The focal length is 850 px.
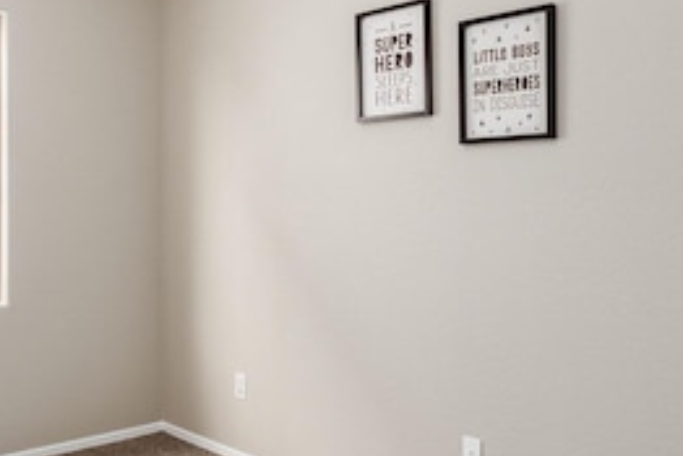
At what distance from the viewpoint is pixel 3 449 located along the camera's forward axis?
357cm

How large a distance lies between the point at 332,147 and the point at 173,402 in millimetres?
1626

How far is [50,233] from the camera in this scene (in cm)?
372

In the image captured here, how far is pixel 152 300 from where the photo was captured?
13.8ft

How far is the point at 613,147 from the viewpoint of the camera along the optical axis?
8.95ft

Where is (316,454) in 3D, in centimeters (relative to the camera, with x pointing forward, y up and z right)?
(355, -92, -12)

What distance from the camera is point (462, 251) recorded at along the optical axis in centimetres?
307

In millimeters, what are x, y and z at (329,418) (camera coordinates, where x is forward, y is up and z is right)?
(3490, -756, -65)

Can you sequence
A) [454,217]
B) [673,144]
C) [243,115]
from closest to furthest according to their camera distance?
1. [673,144]
2. [454,217]
3. [243,115]

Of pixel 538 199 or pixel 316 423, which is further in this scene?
pixel 316 423

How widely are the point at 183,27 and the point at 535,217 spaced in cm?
200

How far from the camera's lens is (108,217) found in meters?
3.96

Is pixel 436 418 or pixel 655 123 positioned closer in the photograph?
pixel 655 123

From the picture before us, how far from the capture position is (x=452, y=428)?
3.13m

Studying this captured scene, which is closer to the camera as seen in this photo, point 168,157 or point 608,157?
point 608,157

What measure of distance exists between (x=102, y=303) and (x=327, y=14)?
1.72 meters

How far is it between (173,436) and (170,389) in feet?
0.74

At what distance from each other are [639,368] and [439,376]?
679 millimetres

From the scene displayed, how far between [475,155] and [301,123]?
0.82m

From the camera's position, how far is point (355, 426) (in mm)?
3406

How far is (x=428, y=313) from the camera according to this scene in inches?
124

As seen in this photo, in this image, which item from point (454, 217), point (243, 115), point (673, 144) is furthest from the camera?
point (243, 115)

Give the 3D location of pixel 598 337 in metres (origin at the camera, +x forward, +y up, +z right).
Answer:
(2.79, -0.32, 0.73)
